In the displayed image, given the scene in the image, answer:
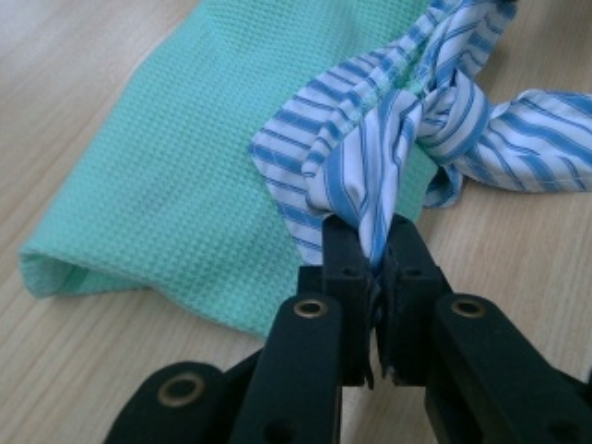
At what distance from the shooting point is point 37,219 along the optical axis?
0.17 meters

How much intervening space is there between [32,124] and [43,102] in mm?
14

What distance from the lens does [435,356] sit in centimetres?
7.2

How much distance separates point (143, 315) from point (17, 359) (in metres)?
0.04

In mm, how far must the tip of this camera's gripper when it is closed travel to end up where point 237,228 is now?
40

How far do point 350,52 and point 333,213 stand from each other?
0.320 ft

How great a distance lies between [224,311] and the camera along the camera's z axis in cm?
12.9

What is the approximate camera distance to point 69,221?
0.14 metres

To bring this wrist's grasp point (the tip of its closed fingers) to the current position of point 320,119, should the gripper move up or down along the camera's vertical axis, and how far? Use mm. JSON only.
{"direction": "up", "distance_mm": 40}

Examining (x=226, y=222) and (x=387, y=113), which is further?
(x=226, y=222)

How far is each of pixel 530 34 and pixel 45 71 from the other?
23.1cm

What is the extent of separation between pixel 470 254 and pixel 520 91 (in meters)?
0.07

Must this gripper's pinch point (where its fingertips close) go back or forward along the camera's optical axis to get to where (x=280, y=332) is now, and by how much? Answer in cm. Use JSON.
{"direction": "back", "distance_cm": 4.7}

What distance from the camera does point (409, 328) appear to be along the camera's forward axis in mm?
75

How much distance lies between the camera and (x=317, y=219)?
11.5 centimetres

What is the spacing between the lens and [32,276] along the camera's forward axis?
13.9 cm

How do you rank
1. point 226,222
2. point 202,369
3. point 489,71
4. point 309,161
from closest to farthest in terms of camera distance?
point 202,369
point 309,161
point 226,222
point 489,71

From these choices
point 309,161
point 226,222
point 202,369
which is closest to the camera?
point 202,369

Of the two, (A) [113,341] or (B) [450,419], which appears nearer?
(B) [450,419]

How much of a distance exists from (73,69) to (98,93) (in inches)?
1.04

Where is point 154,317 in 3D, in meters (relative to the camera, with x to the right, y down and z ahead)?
(-0.047, 0.032, 0.138)

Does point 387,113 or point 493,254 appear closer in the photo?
point 387,113

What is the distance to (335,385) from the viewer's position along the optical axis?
0.05m

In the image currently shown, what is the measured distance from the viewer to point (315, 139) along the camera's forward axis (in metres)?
0.12

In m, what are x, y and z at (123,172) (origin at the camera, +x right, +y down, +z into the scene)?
(-0.060, -0.017, 0.145)

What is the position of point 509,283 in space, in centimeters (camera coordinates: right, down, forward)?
(6.6, 1.9, 12.0)

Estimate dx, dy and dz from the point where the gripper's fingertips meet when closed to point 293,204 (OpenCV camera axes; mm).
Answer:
(-18, -13, 9)
